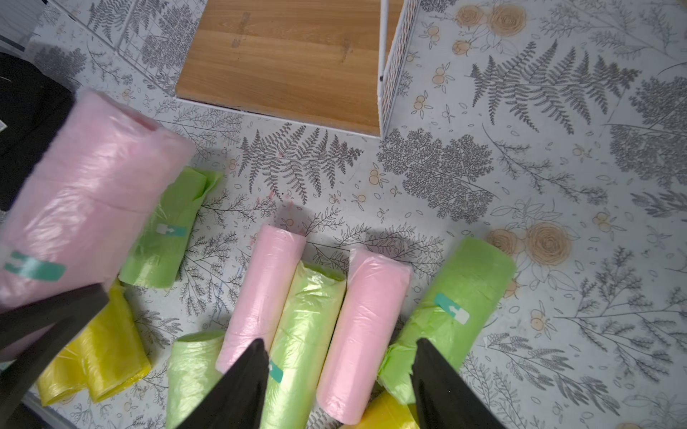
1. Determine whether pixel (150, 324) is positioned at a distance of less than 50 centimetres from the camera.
yes
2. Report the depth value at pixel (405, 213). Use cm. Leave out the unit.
26.2
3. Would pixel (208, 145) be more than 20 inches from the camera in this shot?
no
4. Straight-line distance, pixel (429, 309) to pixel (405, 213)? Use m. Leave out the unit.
0.094
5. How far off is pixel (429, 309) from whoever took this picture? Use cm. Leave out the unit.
20.9
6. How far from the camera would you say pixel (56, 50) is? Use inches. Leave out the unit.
15.8
